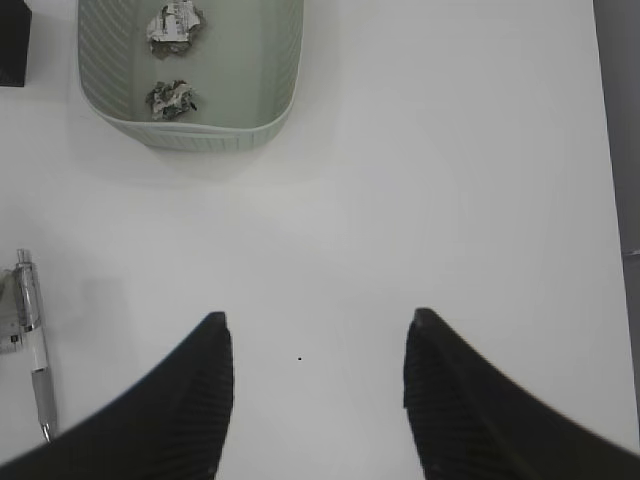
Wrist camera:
Input: Hand placement for shoving the pen at (27, 292) away from the gripper: right or left side of it, from the camera's view?
Output: right
Input: Would the pen at (27, 292) sit on the left once the photo is rotated through 180 degrees?
Output: no
